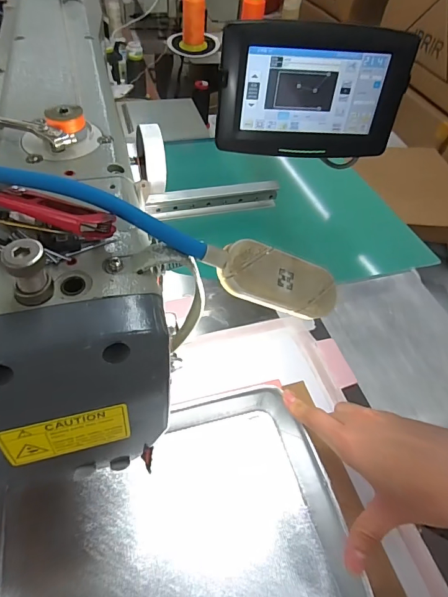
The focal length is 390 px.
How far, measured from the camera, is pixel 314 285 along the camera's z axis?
0.756ft

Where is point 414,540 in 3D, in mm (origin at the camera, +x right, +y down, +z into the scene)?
(159, 200, 372)

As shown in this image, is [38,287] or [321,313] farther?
[321,313]

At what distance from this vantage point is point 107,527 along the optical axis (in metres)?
0.349

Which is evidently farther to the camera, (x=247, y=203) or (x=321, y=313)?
(x=247, y=203)

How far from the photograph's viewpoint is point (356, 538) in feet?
1.022

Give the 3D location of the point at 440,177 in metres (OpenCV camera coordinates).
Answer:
(0.517, -0.298, 0.930)

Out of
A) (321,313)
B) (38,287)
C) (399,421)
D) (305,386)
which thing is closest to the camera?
(38,287)

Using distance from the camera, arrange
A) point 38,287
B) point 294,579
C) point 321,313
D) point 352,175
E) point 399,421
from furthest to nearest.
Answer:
point 352,175 > point 294,579 > point 399,421 > point 321,313 > point 38,287

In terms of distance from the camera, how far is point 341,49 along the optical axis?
38.5 centimetres

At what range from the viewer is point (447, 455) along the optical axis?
0.266 metres

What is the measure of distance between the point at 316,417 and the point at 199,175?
48.4 cm

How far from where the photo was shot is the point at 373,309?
52.2 centimetres

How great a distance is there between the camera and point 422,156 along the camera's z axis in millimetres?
979

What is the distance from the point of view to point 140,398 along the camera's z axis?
210 millimetres

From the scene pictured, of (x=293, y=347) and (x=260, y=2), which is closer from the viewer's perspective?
(x=293, y=347)

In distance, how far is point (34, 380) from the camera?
0.172m

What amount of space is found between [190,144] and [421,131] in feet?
3.216

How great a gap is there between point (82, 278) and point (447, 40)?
146.9 cm

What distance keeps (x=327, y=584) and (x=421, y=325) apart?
310 millimetres

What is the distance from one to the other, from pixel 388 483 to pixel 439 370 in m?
0.240

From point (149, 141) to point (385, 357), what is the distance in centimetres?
36.0

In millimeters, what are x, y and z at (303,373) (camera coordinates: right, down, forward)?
(88, 80, 458)
